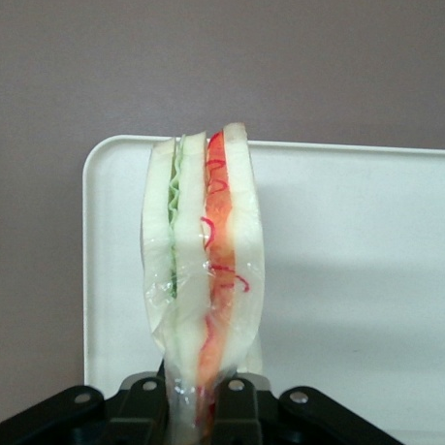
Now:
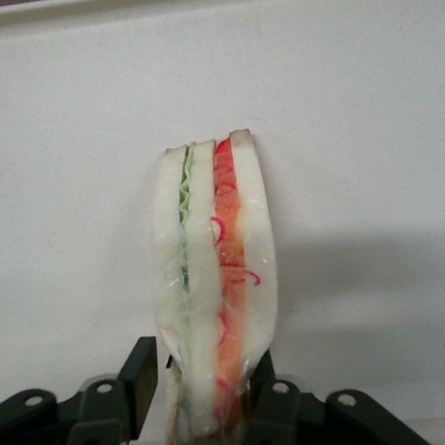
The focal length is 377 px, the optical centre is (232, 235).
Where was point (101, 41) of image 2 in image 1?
[272, 164]
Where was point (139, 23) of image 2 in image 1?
[298, 158]
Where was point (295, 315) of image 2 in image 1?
[359, 353]
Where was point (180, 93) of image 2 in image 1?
[315, 204]
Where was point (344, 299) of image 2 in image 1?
[392, 347]
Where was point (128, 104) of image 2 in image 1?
[281, 205]
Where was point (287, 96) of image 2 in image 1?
[380, 218]
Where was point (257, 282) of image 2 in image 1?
moved
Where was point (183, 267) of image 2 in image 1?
moved
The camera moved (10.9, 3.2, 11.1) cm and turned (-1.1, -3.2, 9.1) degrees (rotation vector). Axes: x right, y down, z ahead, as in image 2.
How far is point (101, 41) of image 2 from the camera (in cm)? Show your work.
Same point in image 1: (272, 164)
Lens distortion: small
Without the rotation = (272, 164) rotated by (1.1, 3.2, -9.1) degrees = (281, 149)
Disparity in x = 281 − 101 = 180 px
Pixels from centre = 281 − 232 = 49 px
Depth = (focal length × move right − pixels from centre × move ahead) ÷ disparity = (377 × 10.9 − 49 × 11.1) ÷ 180 = (4109.3 − 543.9) ÷ 180 = 3565.4 ÷ 180 = 19.8 cm
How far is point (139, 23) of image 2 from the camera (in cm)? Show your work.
Same point in image 1: (298, 158)
Lens distortion: small
Without the rotation = (298, 158) rotated by (1.1, 3.2, -9.1) degrees = (306, 138)
Disparity in x = 306 − 139 = 167 px
Pixels from centre = 306 − 232 = 74 px
Depth = (focal length × move right − pixels from centre × move ahead) ÷ disparity = (377 × 10.9 − 74 × 11.1) ÷ 167 = (4109.3 − 821.4) ÷ 167 = 3287.9 ÷ 167 = 19.7 cm
